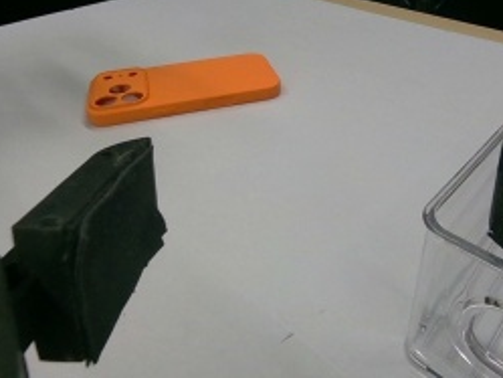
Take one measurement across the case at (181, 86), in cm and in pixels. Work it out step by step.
True span ≈ 14.9 cm
Opposite edges: (88, 101), (275, 72)
Apparent span = √((275 - 88)² + (101 - 72)²) = 189 px
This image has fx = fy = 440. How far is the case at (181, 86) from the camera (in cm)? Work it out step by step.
Depth = focal length · true span / apparent span = 440 · 14.9 / 189 = 34.7 cm
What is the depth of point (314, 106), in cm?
34.6
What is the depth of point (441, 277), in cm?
14.1
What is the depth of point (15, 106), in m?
0.356
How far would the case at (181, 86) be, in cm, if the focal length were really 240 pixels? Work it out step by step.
Depth = focal length · true span / apparent span = 240 · 14.9 / 189 = 18.9 cm
